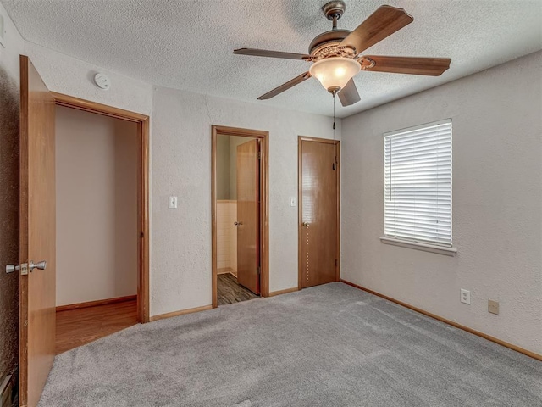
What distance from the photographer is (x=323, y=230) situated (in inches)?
160

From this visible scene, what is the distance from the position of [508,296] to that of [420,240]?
0.89 meters

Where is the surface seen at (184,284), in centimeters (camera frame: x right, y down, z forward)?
(-93, 86, 308)

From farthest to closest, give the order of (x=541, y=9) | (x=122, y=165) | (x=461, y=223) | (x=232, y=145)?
(x=232, y=145)
(x=122, y=165)
(x=461, y=223)
(x=541, y=9)

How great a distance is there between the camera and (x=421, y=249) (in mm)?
3098

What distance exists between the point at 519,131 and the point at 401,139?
3.72 feet

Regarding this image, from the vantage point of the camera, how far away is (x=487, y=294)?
254 centimetres

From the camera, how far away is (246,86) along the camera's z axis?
9.49 feet

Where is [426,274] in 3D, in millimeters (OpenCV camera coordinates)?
(1642, 747, 3049)

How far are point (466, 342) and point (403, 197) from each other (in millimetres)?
1523

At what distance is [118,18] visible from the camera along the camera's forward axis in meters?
1.80

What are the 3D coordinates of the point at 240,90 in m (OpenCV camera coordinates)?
(-0.31, -1.18, 3.02)

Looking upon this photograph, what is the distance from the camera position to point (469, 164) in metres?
2.65

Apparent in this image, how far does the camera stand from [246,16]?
177 centimetres

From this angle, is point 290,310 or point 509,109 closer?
point 509,109

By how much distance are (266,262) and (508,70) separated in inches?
117

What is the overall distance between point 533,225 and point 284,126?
2.64 m

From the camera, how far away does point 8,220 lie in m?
1.81

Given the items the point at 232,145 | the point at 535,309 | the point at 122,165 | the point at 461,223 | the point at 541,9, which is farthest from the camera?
the point at 232,145

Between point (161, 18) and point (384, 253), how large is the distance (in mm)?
3237

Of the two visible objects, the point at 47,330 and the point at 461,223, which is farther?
the point at 461,223

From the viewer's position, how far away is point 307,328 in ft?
9.02

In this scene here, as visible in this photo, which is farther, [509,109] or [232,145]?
[232,145]
